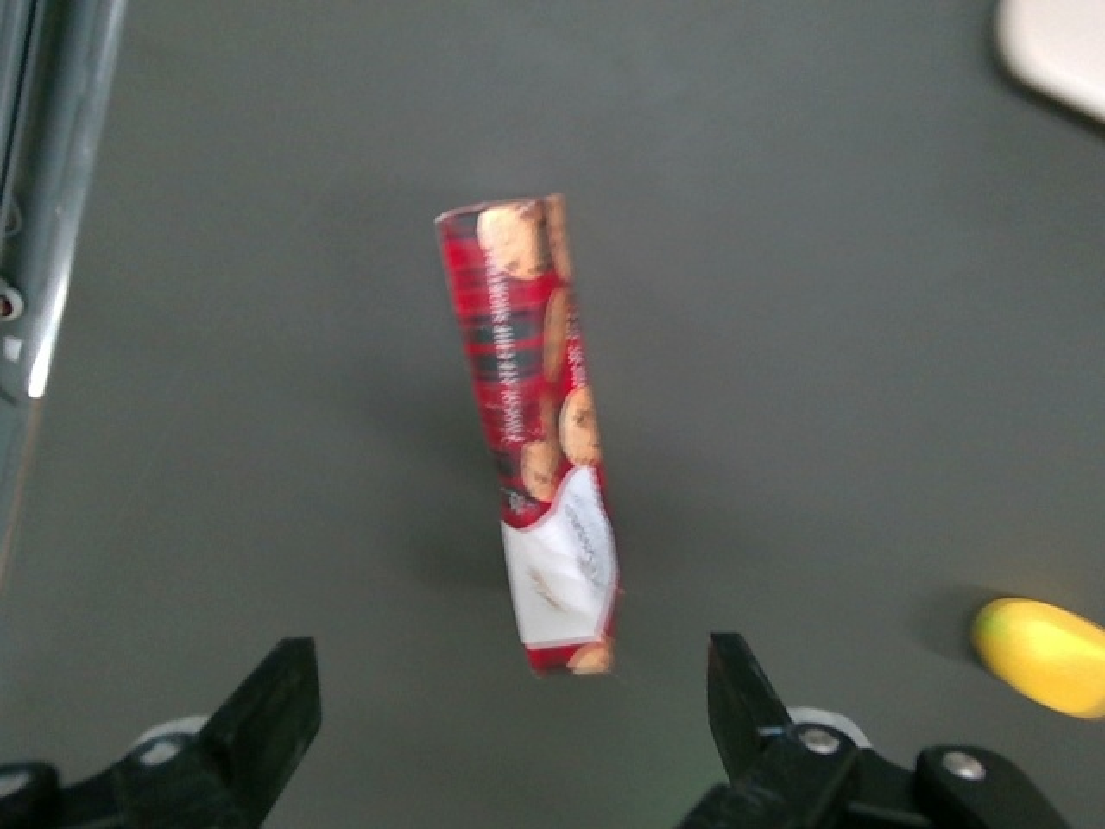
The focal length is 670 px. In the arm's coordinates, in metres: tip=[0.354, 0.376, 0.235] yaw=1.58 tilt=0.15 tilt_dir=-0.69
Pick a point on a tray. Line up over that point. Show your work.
Tray: at (1055, 49)
Spot straight below the gripper: (569, 410)
Gap right in the image ≈ 0.232 m
Gap up in the image ≈ 0.176 m
Image right, in the arm's axes = (cos(yaw), sin(yaw)) = (cos(1.58), sin(1.58)) = (-0.009, 1.000)
Image up, in the arm's axes = (-sin(yaw), cos(yaw)) = (-1.000, -0.009)
Move = gap right · image right + gap up · image up = 0.232 · (-0.009, 1.000) + 0.176 · (-1.000, -0.009) = (-0.178, 0.230) m
New position = tip + move = (0.354, 0.376) + (-0.178, 0.230) = (0.176, 0.606) m
Distance to move = √((-0.178)² + 0.230²) = 0.291 m
Lined up before moving (within 0.02 m)? 0.291 ≥ 0.02, so no
